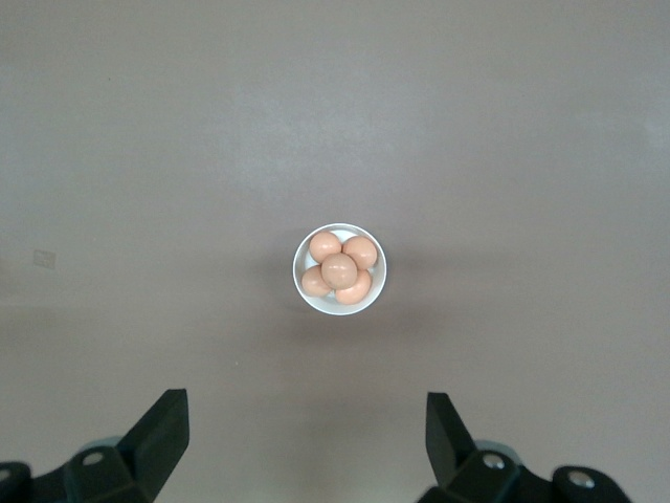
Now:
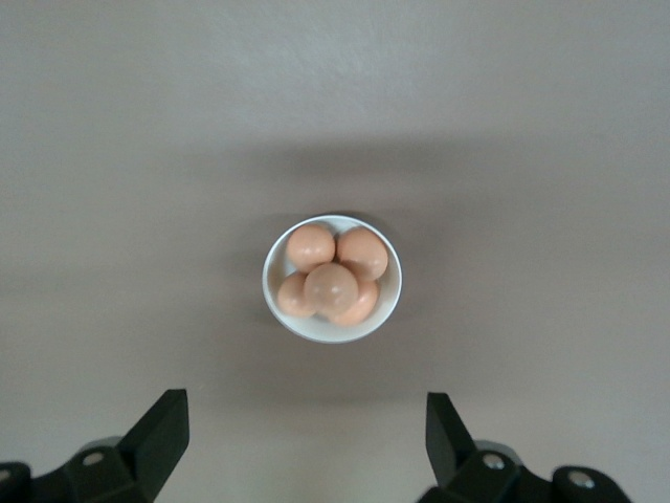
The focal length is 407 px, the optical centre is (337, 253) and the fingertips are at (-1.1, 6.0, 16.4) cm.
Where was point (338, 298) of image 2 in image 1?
[344, 274]
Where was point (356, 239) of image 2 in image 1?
[356, 241]
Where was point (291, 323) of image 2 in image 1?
[310, 301]
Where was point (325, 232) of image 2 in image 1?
[335, 237]
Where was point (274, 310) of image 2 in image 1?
[299, 291]
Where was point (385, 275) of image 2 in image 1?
[376, 266]
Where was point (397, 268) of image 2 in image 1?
[383, 263]
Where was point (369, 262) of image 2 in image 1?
[364, 254]
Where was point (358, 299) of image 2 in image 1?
[357, 282]
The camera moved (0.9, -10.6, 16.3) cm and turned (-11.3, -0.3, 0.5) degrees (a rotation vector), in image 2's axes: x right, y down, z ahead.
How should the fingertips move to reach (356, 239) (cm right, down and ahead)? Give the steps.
Same point in image 1: (356, 241)
Lens distortion: small
Corrected for the turn = (356, 241) rotated by (11.3, 0.3, -0.5) degrees = (358, 159)
Shift in y = 159 - 239 = -80 px
Pixels from centre = 159 - 253 = -94 px
Depth = (focal length * move down - pixels from centre * move ahead) / shift = (407 * (-10.6) - (-94) * 16.3) / (-80) = (-4314.2 - (-1532.2)) / (-80) = -2782 / (-80) = 34.8 cm
Right of the camera = (x - centre x) * depth / focal length = (356 - 337) * 34.8 / 407 = 1.6 cm
Down from the camera = (y - centre y) * depth / focal length = (239 - 253) * 34.8 / 407 = -1.2 cm
Offset = (right, down, depth) - fingertips = (1.6, -1.2, 34.8) - (-1.1, 6.0, 16.4) = (2.7, -7.2, 18.4) cm
Between the fingers? no
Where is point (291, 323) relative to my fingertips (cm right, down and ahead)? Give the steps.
Same point in image 1: (310, 301)
Lens distortion: small
Corrected for the turn = (310, 301) rotated by (11.3, 0.3, -0.5) degrees = (312, 221)
Shift in y = 221 - 323 = -102 px
Pixels from centre = 221 - 253 = -32 px
Depth = (focal length * move down - pixels from centre * move ahead) / shift = (407 * (-10.6) - (-32) * 16.3) / (-102) = (-4314.2 - (-521.6)) / (-102) = -3792.6 / (-102) = 37.2 cm
Right of the camera = (x - centre x) * depth / focal length = (291 - 337) * 37.2 / 407 = -4.2 cm
Down from the camera = (y - centre y) * depth / focal length = (323 - 253) * 37.2 / 407 = 6.4 cm
Offset = (right, down, depth) - fingertips = (-4.2, 6.4, 37.2) - (-1.1, 6.0, 16.4) = (-3.1, 0.4, 20.8) cm
Between the fingers? no
